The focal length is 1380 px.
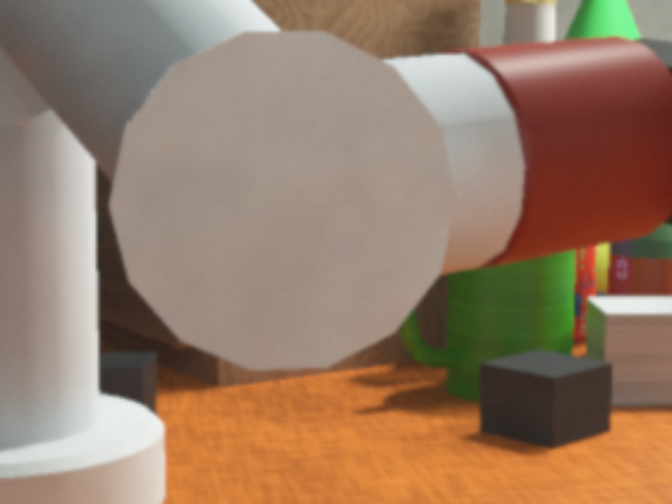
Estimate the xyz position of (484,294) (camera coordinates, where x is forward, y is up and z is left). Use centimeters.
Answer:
(72.0, -2.3, -7.8)

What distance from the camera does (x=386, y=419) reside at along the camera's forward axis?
69.3cm

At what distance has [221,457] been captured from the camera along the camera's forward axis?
625 mm

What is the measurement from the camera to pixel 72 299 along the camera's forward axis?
52.3cm

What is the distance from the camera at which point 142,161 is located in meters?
0.365

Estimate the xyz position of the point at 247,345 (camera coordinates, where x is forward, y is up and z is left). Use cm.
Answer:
(37.5, -2.5, 2.4)

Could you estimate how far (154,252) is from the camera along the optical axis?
368mm

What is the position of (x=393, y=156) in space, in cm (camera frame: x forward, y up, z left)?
(37.4, 2.6, -1.6)

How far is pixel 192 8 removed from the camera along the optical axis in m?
0.419

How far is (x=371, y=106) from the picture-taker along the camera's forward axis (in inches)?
14.61

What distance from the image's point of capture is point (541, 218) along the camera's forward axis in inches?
17.18

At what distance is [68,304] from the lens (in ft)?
1.708
